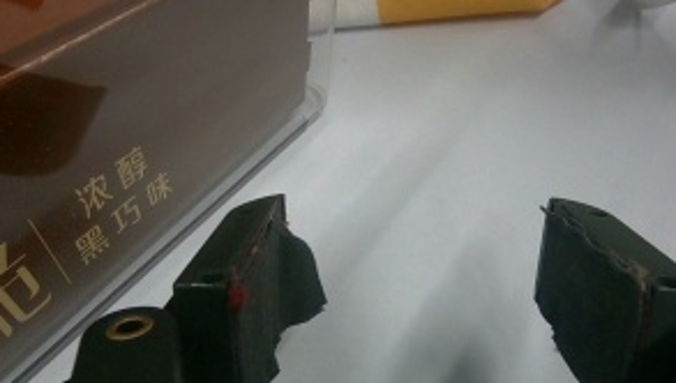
So how far away from us is the brown box at pixel column 54, row 151 in this picture in inches? Return JSON. Answer: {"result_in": 3.4}
What's the distance to pixel column 393, row 243 from the camera position in inches? Return JSON. Answer: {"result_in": 5.5}
What is the direct line distance between the brown box at pixel column 54, row 151 and pixel column 393, row 243 in inches? Return JSON. Answer: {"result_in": 3.3}
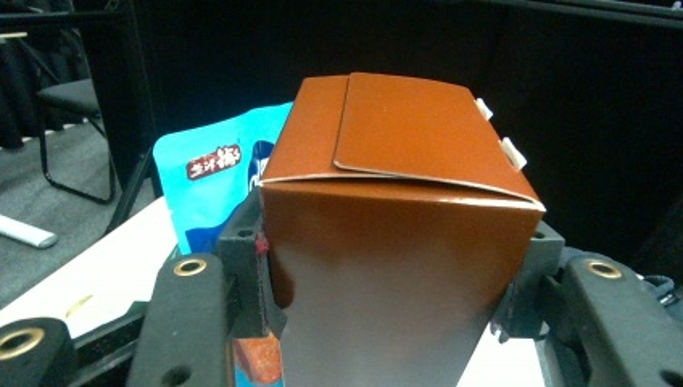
So how far away from us is the blue pouch at pixel column 218, row 179 in this picture in inches? Return JSON. Answer: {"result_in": 8.2}
What's the distance to the brown box at pixel column 403, row 242 from the camera position in inches? Return JSON. Answer: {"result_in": 2.9}
What is the direct line distance between the blue pouch at pixel column 218, row 179 and pixel column 316, row 242 in inches? Return JSON. Answer: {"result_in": 5.9}
